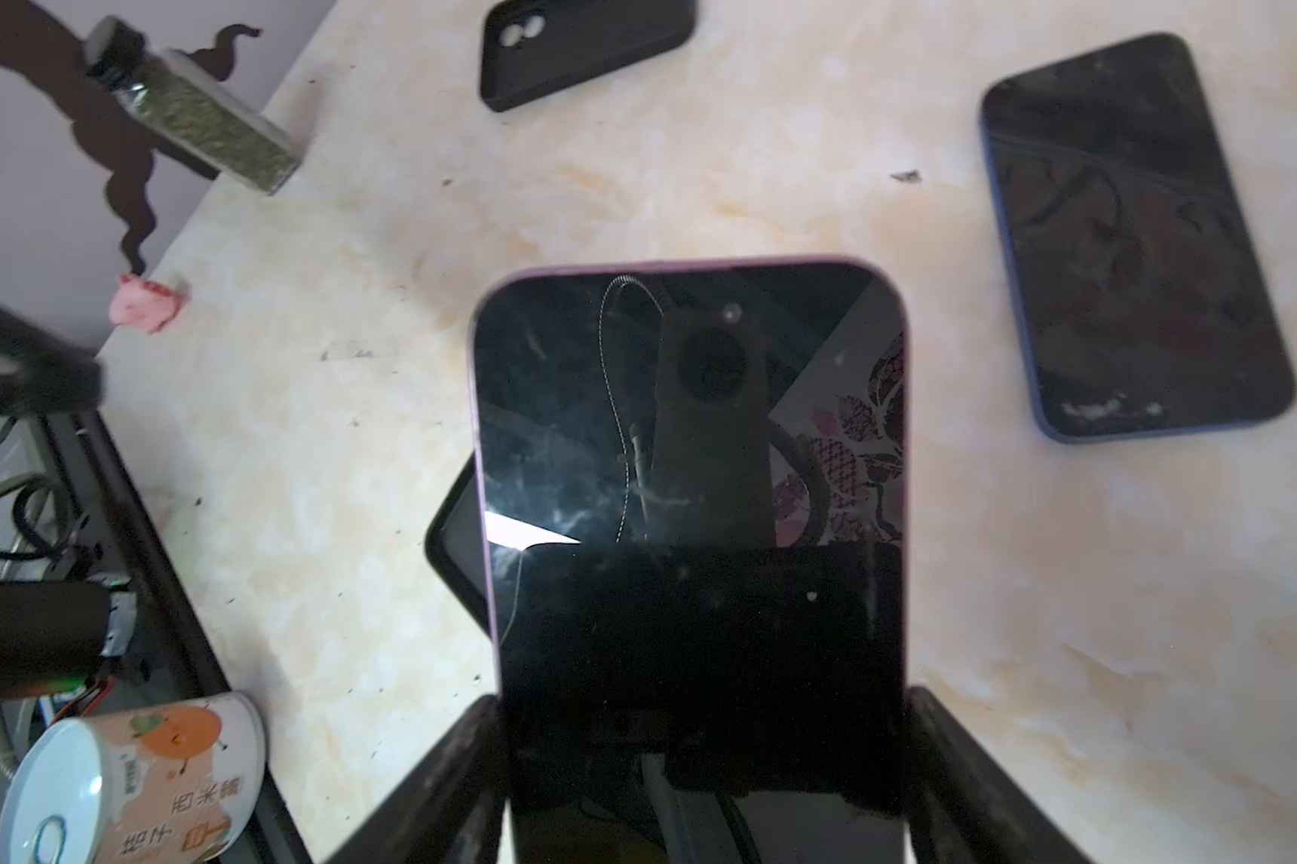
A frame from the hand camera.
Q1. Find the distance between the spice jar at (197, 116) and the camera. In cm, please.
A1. The camera is 35.0cm from the spice jar at (197, 116).

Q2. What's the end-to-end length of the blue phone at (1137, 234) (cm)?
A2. Around 14.5cm long.

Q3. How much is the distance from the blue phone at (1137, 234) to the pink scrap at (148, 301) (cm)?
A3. Best guess: 62.5cm.

